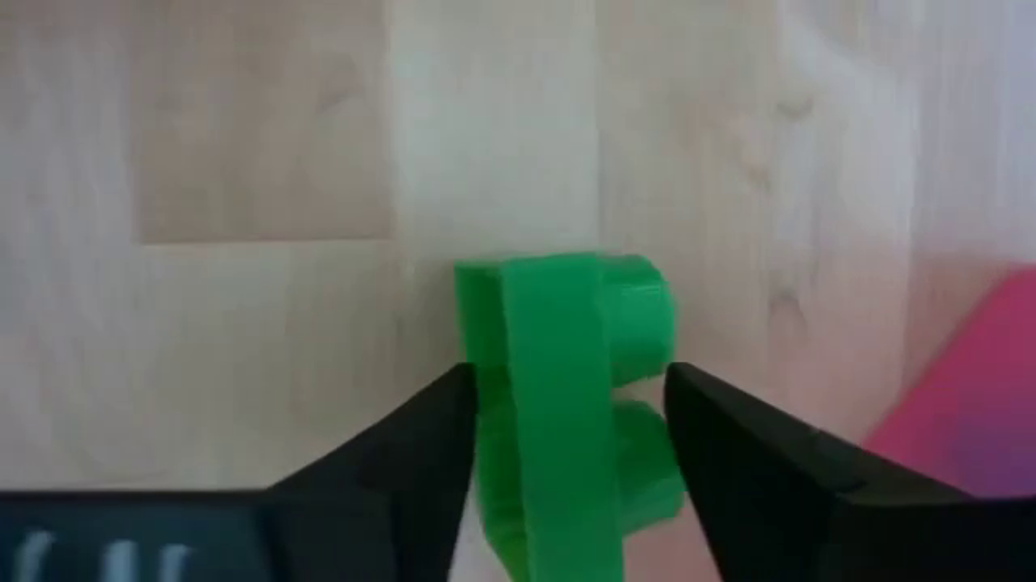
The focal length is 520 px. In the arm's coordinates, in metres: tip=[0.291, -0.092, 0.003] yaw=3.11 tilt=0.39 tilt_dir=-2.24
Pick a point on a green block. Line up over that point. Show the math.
Green block: at (567, 314)
Spot straight below the gripper: (570, 381)
Offset right in the picture ≈ -0.009 m
Offset up in the picture ≈ 0.016 m
Picture right, in the arm's axes = (cos(yaw), sin(yaw)) = (cos(3.11), sin(3.11)) = (-1.000, 0.032)
Picture up, in the arm's axes = (-sin(yaw), cos(yaw)) = (-0.032, -1.000)
Move = offset right × picture right + offset up × picture up = -0.009 × (-1.000, 0.032) + 0.016 × (-0.032, -1.000) = (0.008, -0.016) m
Target = tip + move = (0.291, -0.092) + (0.008, -0.016) = (0.299, -0.108) m
Distance to move = √(0.008² + (-0.016)²) = 0.018 m
Already lined up (within 0.02 m)? 0.018 < 0.02, so yes
